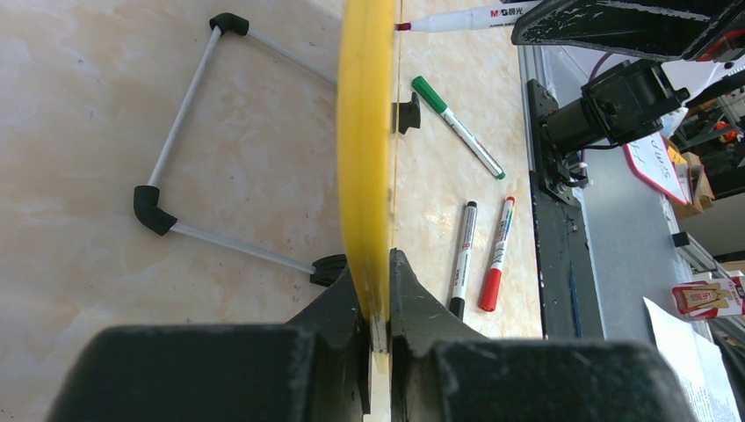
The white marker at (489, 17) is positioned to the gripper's right.
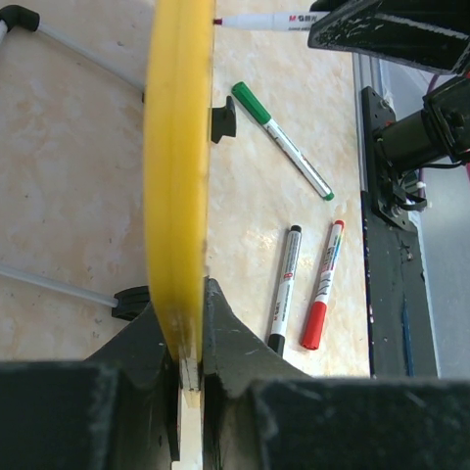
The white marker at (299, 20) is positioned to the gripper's right.
